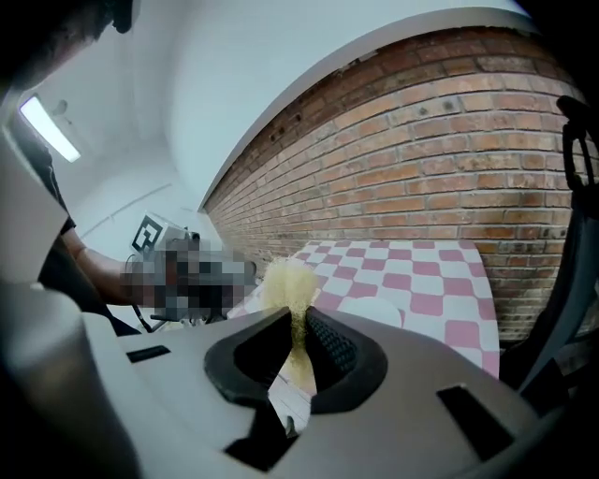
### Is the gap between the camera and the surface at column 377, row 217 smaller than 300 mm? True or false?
false

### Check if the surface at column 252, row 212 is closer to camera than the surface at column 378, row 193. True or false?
false

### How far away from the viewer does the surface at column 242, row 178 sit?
around 1024 mm

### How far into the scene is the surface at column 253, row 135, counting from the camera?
around 635 mm

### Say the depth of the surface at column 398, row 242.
around 512 mm

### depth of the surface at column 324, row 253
around 684 mm

